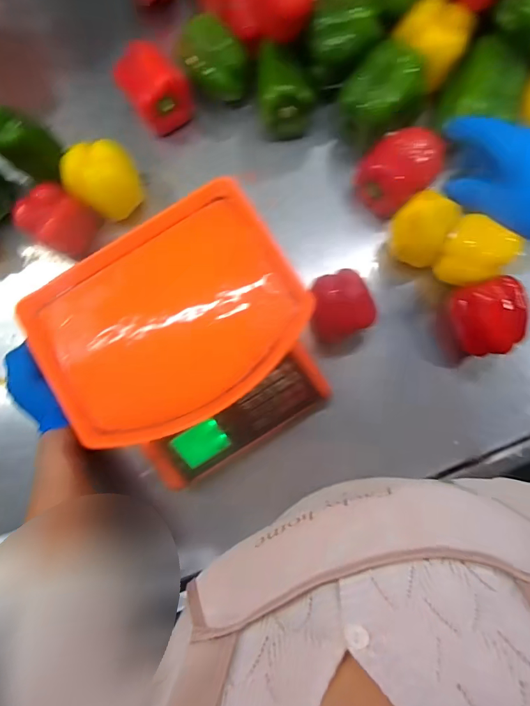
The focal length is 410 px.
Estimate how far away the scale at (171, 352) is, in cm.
48.6
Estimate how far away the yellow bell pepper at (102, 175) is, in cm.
55.9
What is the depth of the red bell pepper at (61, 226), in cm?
55.3
